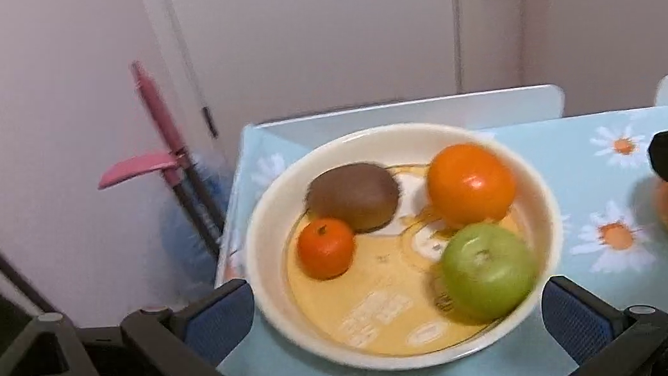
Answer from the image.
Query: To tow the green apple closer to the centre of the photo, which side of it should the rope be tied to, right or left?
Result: Left
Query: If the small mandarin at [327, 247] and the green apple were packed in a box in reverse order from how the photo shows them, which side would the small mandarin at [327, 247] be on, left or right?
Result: Right
